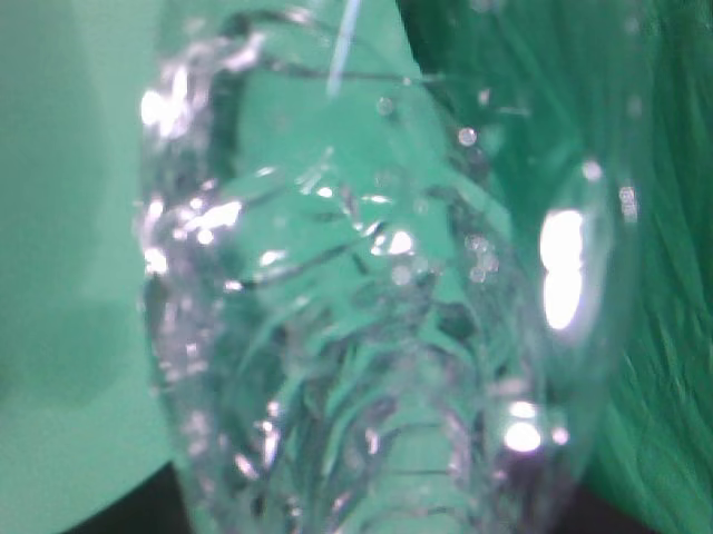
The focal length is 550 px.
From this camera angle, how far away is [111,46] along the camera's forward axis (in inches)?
10.01

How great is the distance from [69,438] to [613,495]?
369mm

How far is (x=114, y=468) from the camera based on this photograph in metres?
0.21

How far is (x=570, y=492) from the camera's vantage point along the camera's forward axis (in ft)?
0.24

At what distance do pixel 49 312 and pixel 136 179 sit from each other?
0.225ft

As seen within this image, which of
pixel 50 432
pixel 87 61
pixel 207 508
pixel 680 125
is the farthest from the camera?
pixel 680 125

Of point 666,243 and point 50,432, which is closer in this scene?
point 50,432

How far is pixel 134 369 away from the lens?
0.23 m

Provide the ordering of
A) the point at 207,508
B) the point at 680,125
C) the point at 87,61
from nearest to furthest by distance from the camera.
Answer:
the point at 207,508 → the point at 87,61 → the point at 680,125

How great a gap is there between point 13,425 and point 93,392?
28mm

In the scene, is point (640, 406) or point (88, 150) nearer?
point (88, 150)

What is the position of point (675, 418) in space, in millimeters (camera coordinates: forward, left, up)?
(365, -210, -114)

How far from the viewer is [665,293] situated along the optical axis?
355mm

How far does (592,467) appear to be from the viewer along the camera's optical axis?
407mm

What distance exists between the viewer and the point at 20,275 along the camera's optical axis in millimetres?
206

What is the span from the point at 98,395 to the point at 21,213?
0.08m

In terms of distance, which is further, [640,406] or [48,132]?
[640,406]

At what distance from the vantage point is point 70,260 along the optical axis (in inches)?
8.65

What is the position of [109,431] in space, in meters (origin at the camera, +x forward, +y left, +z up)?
(0.215, 0.097, -0.072)

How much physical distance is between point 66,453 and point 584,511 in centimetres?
19.5

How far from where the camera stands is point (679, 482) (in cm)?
37.0

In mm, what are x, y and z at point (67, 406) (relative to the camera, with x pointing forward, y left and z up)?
(207, 109, -60)

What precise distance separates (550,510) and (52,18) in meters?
0.26
